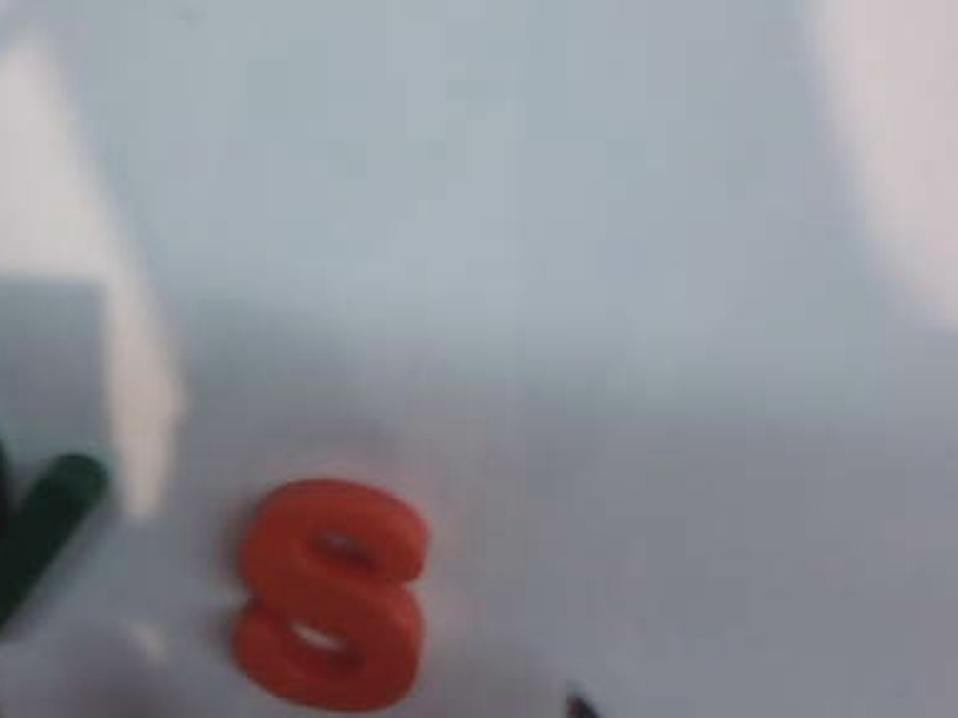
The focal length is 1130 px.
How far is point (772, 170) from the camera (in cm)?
10.7
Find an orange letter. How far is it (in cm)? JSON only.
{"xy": [330, 554], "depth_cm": 11.9}
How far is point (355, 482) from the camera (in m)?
0.12
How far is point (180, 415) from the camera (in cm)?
12.0
